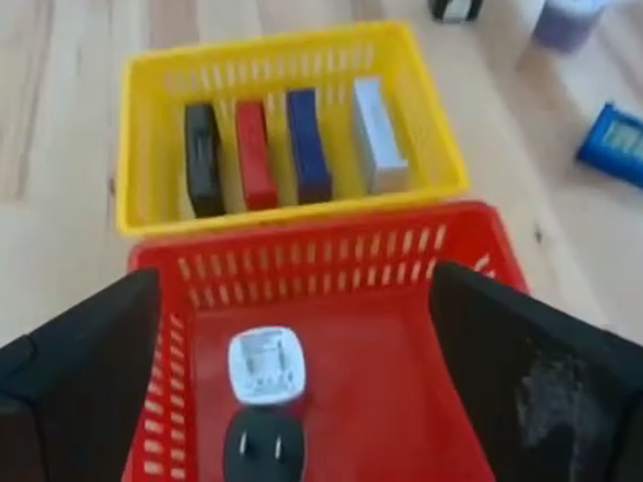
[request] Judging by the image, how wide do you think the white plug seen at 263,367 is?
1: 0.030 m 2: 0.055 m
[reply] 1: 0.030 m
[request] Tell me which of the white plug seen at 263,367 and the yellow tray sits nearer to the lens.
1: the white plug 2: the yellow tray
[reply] 1: the white plug
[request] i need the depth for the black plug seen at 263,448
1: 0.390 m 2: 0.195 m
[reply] 2: 0.195 m
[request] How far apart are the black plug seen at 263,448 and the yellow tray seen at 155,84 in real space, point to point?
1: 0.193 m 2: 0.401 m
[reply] 1: 0.193 m
